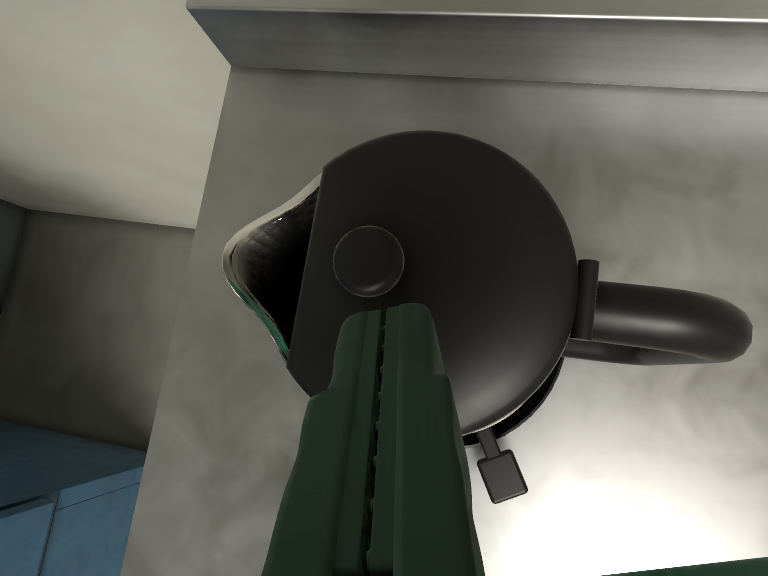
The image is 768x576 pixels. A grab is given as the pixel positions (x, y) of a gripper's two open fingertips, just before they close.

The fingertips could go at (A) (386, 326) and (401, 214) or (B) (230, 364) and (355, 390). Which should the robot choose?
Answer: A

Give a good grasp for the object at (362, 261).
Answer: [[312, 297], [429, 238]]

